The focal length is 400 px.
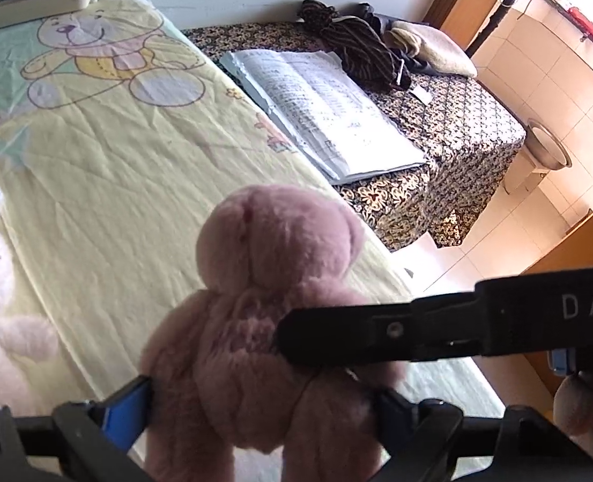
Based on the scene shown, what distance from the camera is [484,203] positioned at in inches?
42.31

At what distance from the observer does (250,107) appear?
1.096ft

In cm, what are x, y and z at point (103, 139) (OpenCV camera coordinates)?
(-14.0, -7.8, 26.3)

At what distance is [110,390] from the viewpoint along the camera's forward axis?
0.173 meters

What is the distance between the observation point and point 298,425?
0.115 m

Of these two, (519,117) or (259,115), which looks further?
(519,117)

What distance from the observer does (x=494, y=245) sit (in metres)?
1.636

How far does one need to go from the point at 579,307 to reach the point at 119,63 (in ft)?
1.260

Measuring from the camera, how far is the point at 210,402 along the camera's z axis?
0.390 ft

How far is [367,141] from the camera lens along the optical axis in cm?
55.5

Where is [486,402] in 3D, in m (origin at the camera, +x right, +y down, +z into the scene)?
(0.136, 0.109, 0.241)

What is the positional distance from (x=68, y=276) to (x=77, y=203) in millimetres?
54

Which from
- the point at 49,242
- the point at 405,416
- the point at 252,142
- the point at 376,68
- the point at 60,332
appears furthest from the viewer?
the point at 376,68

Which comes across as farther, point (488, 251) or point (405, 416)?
point (488, 251)

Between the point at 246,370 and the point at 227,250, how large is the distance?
0.042 m

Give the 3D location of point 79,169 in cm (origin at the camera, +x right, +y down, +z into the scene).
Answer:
(-14.7, -5.2, 24.2)

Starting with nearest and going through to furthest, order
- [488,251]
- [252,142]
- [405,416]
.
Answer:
[405,416] < [252,142] < [488,251]

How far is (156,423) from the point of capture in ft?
0.383

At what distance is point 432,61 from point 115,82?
77.6 cm

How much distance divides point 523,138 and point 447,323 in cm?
99.8

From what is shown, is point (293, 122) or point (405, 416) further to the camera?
point (293, 122)

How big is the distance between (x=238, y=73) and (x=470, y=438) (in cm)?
58.1

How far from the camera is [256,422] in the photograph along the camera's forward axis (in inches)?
4.58
